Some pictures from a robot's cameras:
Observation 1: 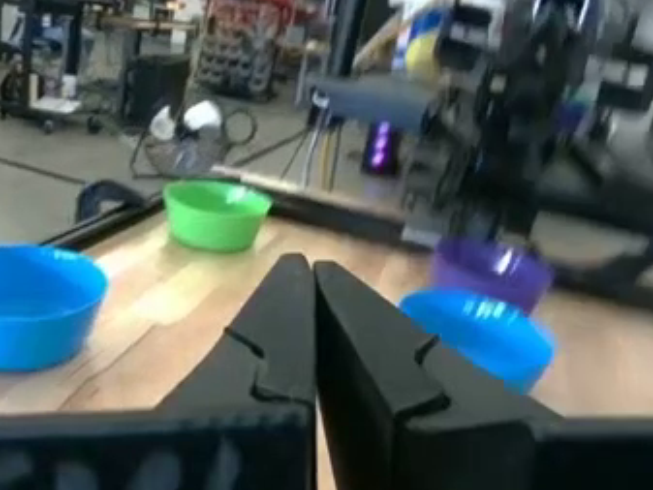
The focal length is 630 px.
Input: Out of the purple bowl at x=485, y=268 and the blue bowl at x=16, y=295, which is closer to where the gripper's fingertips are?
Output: the blue bowl
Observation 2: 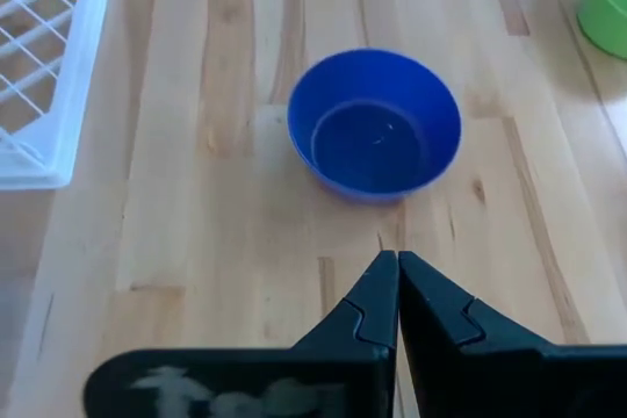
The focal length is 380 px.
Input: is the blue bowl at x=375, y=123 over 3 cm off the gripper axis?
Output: no
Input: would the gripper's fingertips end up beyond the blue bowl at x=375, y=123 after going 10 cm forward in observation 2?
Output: no
